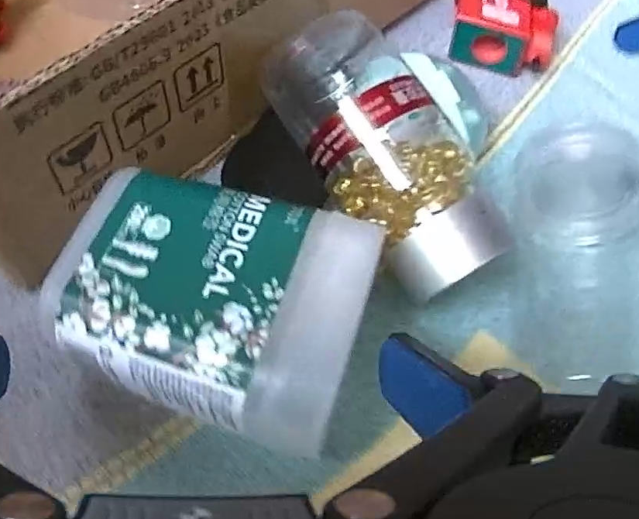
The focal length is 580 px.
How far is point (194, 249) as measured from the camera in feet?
0.489

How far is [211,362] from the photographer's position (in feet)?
0.440

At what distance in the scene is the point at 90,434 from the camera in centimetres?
16.1

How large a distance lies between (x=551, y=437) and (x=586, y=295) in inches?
4.81

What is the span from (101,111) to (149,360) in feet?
0.241

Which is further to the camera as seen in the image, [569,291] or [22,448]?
[569,291]

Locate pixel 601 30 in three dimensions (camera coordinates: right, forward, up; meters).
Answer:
(0.172, 0.290, 0.125)

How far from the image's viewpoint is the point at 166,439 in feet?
0.535

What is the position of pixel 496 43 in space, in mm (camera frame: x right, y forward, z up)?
(86, 246, 96)

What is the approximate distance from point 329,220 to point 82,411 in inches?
3.74

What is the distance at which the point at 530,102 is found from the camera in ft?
0.824

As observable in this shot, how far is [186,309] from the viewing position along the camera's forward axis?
0.140m

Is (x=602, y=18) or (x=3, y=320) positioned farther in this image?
(x=602, y=18)

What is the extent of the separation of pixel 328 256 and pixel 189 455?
7.2 centimetres

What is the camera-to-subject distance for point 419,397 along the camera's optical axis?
122mm

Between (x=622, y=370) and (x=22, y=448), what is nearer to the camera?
(x=22, y=448)

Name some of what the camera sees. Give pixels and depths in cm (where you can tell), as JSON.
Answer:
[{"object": "capsule jar", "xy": [388, 154], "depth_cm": 16.8}, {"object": "cardboard box", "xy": [125, 69], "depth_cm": 15.1}, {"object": "red toy train", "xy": [503, 26], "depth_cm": 23.8}, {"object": "empty clear jar", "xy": [581, 208]}]

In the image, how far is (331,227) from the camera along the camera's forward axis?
15.4 centimetres
